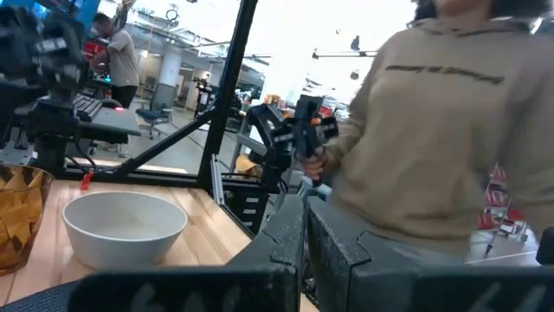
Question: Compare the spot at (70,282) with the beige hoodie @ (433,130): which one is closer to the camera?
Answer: the spot at (70,282)

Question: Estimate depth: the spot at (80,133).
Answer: approx. 0.591 metres

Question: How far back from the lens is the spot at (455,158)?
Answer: approx. 0.510 metres

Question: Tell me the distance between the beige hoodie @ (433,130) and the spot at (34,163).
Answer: approx. 0.823 metres

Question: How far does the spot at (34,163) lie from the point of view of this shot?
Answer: approx. 0.599 metres

